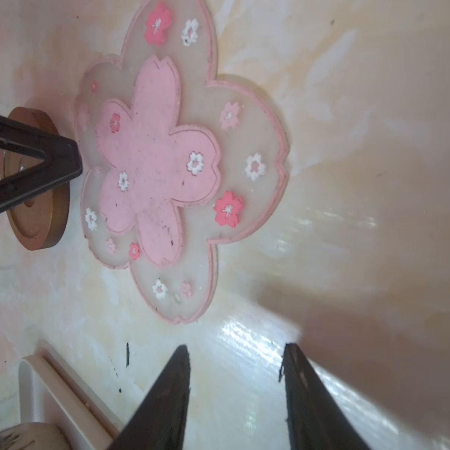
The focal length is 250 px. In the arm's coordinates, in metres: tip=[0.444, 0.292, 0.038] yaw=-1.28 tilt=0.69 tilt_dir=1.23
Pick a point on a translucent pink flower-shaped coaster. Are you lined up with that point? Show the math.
Translucent pink flower-shaped coaster: at (183, 143)
Spot straight below the gripper: (257, 334)
Offset right in the image ≈ -0.038 m
Offset up in the image ≈ 0.081 m
Image right, in the arm's axes = (cos(yaw), sin(yaw)) = (cos(-1.28), sin(-1.28)) = (0.287, -0.958)
Image up, in the arm's axes = (-sin(yaw), cos(yaw)) = (0.958, 0.287)
Move = offset right * image right + offset up * image up = -0.038 * (0.287, -0.958) + 0.081 * (0.958, 0.287) = (0.067, 0.060) m
Target = tip + move = (0.444, 0.292) + (0.067, 0.060) = (0.511, 0.352) m
Distance to move = sqrt(0.067^2 + 0.060^2) = 0.090 m
Lined up (within 0.02 m)? 0.090 >= 0.02, so no
